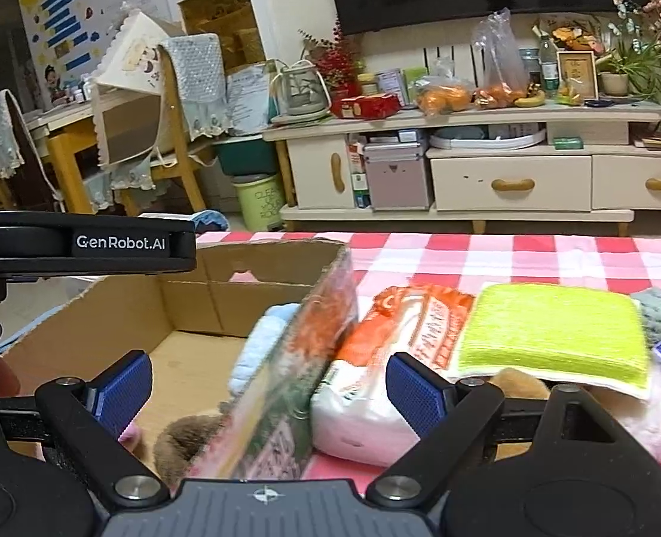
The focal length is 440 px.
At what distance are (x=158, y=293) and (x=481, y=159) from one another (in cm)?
114.0

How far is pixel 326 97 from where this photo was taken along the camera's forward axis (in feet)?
5.096

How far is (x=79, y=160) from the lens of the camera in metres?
1.639

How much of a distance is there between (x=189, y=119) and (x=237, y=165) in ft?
0.974

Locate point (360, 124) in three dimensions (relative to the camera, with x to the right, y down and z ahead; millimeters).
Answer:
(103, -460, 1395)

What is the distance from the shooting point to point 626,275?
36.3cm

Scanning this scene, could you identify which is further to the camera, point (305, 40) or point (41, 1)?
point (41, 1)

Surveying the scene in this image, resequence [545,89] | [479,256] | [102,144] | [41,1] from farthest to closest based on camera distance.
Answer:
[41,1] > [102,144] > [545,89] > [479,256]

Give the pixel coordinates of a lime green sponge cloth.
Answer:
(553, 339)

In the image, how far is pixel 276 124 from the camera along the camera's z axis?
1.627 meters

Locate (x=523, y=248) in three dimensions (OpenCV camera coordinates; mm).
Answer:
(209, -20, 449)

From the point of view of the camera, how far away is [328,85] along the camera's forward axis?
1.583 meters

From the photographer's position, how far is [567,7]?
112.4 centimetres

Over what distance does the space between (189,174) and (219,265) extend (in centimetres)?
146.8

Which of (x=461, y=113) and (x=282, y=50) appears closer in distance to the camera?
(x=461, y=113)

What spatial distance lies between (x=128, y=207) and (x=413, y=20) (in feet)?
4.706

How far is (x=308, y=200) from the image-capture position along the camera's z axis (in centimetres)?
166.1

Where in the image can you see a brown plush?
(517,381)

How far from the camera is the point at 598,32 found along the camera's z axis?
113.9 cm
